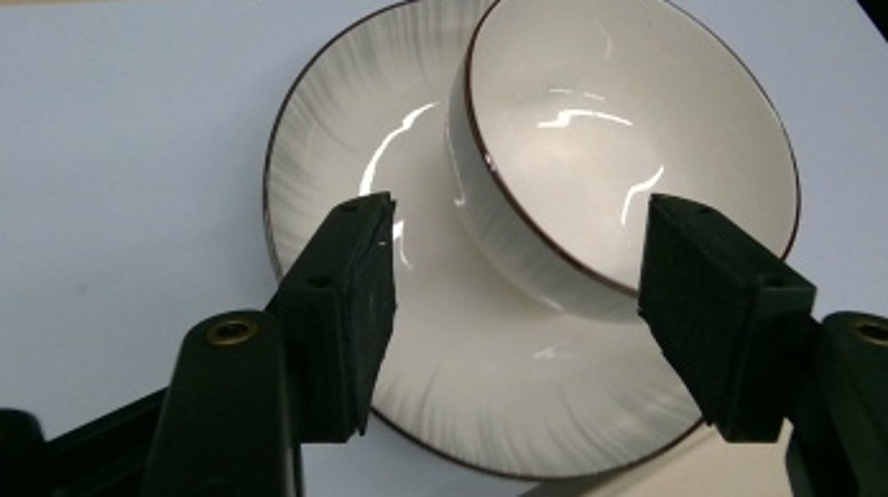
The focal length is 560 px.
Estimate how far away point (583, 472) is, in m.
0.161
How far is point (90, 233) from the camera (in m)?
0.172
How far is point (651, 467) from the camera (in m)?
0.193
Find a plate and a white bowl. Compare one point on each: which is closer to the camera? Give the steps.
Plate: pixel (539, 393), depth ≈ 19.0 cm
White bowl: pixel (611, 105), depth ≈ 21.3 cm
Compare the depths: 19.0 < 21.3
Closer to the camera: plate
